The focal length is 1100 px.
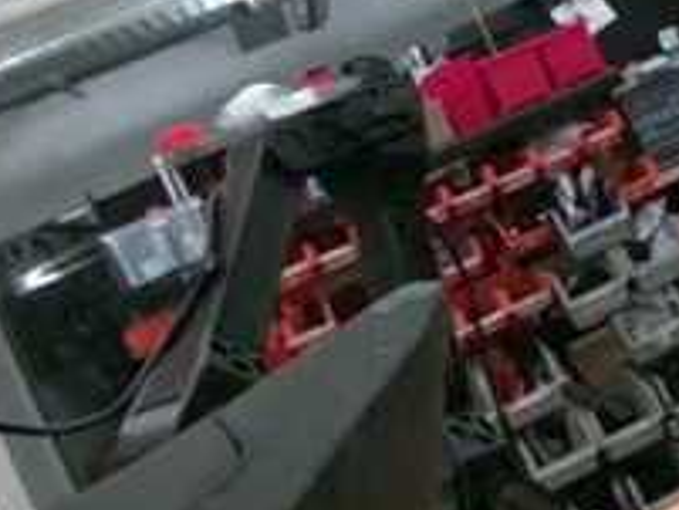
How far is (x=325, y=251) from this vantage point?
246.9 centimetres

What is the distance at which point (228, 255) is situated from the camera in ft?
2.152

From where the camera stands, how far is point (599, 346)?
2.367 metres

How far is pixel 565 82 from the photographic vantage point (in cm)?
233.7

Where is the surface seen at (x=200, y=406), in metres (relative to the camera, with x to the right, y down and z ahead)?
(-0.066, 0.076, 0.594)

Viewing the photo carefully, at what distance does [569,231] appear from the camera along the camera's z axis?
2.324 meters

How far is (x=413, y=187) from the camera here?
29.36 inches

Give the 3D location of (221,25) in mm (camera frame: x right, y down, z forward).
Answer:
(-523, -1062, 5136)

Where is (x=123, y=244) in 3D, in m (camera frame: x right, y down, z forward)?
(-0.523, -0.035, 2.915)

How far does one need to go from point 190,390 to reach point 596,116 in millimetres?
1921

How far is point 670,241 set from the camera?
7.648 feet

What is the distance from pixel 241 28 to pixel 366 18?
1.914ft

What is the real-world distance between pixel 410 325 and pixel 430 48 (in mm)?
4960

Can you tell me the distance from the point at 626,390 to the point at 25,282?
11.585 feet

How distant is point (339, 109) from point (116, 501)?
64.5cm

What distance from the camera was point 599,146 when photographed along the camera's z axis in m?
2.357

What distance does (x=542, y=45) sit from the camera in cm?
233.7
